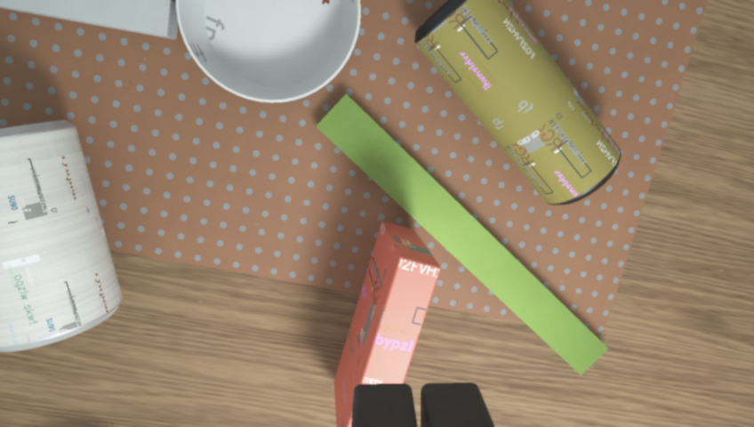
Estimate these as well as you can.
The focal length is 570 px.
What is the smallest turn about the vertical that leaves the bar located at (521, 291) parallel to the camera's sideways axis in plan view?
44 degrees
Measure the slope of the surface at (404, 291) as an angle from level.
0 degrees
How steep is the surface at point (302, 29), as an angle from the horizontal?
0 degrees
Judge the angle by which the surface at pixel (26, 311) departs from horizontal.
12 degrees
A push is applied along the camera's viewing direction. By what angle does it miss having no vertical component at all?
77 degrees
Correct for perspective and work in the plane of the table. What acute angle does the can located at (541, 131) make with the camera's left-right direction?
49 degrees
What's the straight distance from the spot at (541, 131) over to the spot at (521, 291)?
11.6 cm
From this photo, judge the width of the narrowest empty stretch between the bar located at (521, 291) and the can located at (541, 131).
3.9 cm
